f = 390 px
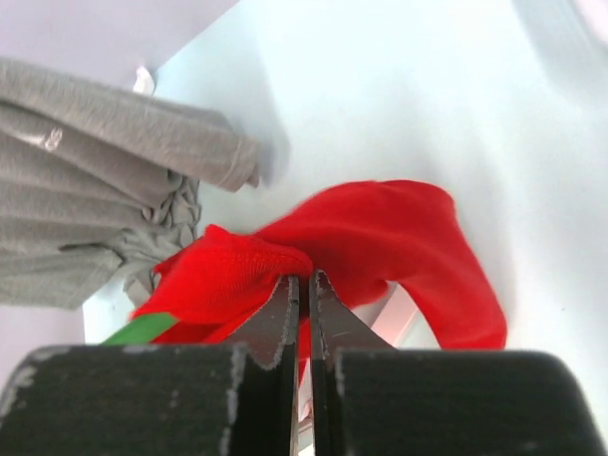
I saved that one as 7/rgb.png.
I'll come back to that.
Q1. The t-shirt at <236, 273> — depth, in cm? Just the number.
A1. 13.9

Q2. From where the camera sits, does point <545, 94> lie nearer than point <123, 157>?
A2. Yes.

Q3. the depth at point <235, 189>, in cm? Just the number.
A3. 43.4

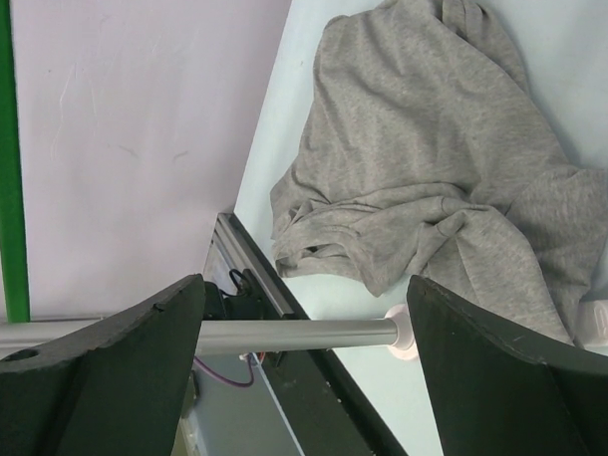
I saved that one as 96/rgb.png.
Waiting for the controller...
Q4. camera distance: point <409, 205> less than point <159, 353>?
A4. No.

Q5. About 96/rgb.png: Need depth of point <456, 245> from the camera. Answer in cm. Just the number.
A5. 33.4

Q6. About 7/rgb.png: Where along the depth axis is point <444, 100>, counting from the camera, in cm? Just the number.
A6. 38.7

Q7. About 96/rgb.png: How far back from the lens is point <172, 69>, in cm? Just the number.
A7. 71.9

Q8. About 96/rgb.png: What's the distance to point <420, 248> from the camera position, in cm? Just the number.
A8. 34.9

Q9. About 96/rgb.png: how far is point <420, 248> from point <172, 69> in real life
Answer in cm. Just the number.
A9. 59.3

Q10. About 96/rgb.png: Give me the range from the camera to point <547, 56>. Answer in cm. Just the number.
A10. 31.4

